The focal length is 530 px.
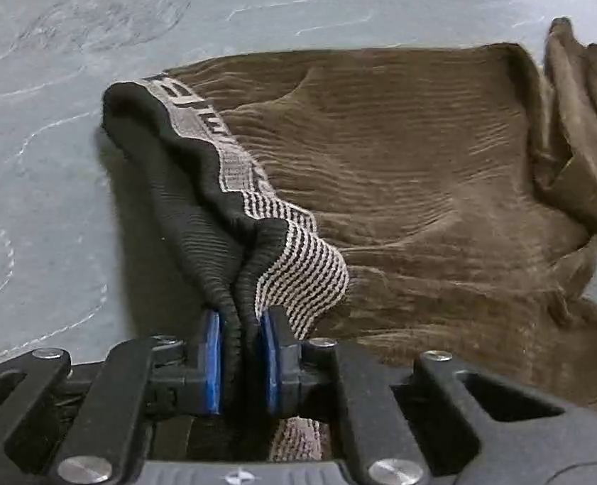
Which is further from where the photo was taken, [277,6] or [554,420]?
[277,6]

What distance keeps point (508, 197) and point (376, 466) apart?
0.39 m

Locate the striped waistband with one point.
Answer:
(295, 268)

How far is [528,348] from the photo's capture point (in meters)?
0.36

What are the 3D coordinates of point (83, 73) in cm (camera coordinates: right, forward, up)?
(-14.1, 31.4, 11.0)

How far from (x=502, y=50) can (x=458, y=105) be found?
122 millimetres

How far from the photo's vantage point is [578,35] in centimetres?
61.7

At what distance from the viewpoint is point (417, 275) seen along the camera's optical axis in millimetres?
341

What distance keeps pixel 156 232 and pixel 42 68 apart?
5.37 inches

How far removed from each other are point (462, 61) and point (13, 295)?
1.383 feet

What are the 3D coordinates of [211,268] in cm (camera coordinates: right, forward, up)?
(-2.5, 15.2, -0.8)

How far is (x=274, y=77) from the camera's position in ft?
1.18

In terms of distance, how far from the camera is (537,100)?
0.47 m

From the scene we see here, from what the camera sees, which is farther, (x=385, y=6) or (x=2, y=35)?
(x=385, y=6)

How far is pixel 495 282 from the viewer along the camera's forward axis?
365 mm

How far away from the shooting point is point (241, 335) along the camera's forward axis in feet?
0.46

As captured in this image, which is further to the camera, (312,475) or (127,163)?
(127,163)

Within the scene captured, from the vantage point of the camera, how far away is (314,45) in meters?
0.40
